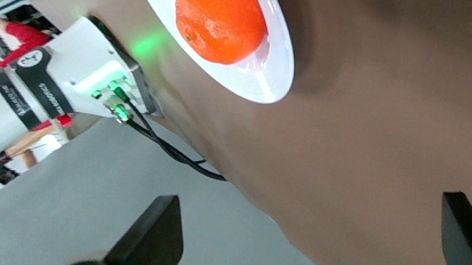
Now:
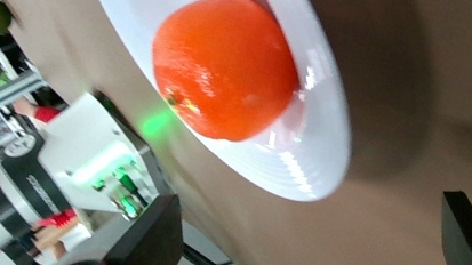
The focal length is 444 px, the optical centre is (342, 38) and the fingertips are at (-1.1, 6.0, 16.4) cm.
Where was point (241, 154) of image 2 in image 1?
[227, 73]
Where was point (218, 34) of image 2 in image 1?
out of view
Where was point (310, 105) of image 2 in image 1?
[272, 45]
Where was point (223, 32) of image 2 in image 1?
out of view
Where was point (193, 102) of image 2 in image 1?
[203, 39]
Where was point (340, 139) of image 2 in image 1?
[289, 66]
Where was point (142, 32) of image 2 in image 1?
out of view
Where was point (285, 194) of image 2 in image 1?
[253, 99]
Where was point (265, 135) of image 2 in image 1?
[244, 61]
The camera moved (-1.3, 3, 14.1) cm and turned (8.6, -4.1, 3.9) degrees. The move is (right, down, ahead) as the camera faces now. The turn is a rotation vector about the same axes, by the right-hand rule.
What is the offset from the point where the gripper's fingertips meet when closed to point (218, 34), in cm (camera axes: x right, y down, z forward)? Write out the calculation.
Same point in image 1: out of view, so can't triangulate
Depth by eye ≈ 19.9 cm
Right of the camera = (x - centre x) · depth / focal length = (218 - 342) · 19.9 / 444 = -5.6 cm
Down from the camera = (y - centre y) · depth / focal length = (34 - 38) · 19.9 / 444 = -0.2 cm
From the fingertips = (right, down, depth) - fingertips = (-5.6, -0.2, 19.9) - (-1.1, 6.0, 16.4) = (-4.5, -6.2, 3.5) cm
Would closing now pinch that exact spot? no
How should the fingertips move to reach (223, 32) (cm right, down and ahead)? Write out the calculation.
Same point in image 1: out of view, so can't triangulate
Depth by eye ≈ 19.9 cm
Right of the camera = (x - centre x) · depth / focal length = (223 - 342) · 19.9 / 444 = -5.3 cm
Down from the camera = (y - centre y) · depth / focal length = (32 - 38) · 19.9 / 444 = -0.3 cm
From the fingertips = (right, down, depth) - fingertips = (-5.3, -0.3, 19.9) - (-1.1, 6.0, 16.4) = (-4.2, -6.3, 3.5) cm
Would closing now pinch that exact spot? no
